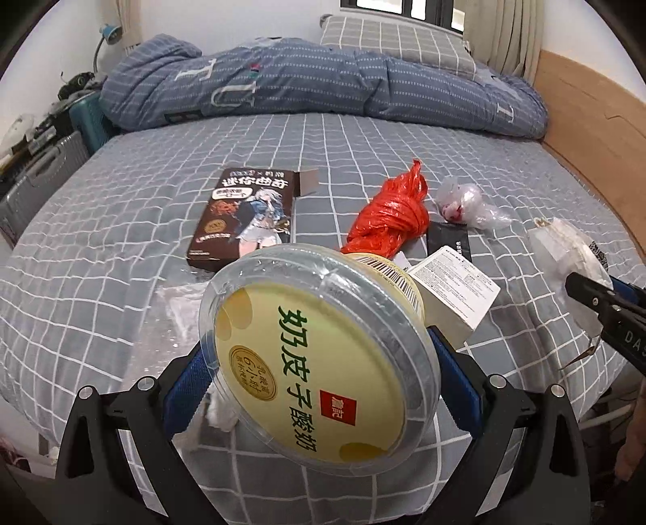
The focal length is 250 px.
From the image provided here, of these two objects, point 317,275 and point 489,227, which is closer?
point 317,275

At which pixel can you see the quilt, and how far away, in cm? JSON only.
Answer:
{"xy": [323, 81], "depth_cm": 56.0}

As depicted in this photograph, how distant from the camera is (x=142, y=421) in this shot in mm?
46

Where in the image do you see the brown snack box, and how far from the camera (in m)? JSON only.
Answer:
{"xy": [246, 214], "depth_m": 0.222}

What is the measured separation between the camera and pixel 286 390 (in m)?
0.081

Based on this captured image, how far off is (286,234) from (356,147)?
356 millimetres

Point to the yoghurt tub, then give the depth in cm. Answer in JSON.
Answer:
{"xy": [323, 364], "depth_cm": 7.2}

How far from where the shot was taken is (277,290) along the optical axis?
72mm

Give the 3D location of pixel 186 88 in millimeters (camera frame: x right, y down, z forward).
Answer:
(-429, -564, 557)

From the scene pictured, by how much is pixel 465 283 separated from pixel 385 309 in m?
0.152

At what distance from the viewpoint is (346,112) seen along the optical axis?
0.649m

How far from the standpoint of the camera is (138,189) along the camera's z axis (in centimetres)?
35.4

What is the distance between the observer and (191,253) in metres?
0.189

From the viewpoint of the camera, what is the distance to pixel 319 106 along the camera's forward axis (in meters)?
0.628

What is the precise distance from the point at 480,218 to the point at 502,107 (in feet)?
2.594

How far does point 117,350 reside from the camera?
0.527ft

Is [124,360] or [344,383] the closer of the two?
[344,383]

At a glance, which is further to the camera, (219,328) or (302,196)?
(302,196)

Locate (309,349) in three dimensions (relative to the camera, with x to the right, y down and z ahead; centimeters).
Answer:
(-0.3, 2.5, 7.2)

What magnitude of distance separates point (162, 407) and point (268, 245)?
0.510 feet
